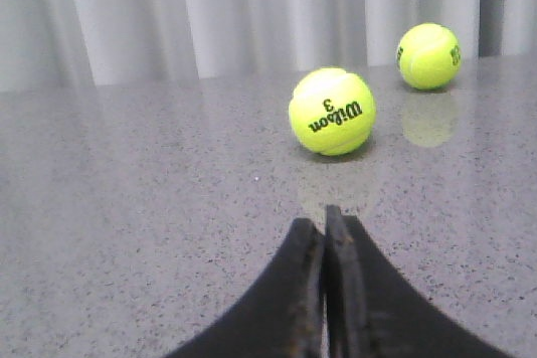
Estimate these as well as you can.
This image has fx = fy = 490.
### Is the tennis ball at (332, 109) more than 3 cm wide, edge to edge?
Yep

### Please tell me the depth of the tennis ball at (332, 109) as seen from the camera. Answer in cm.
36.5 cm

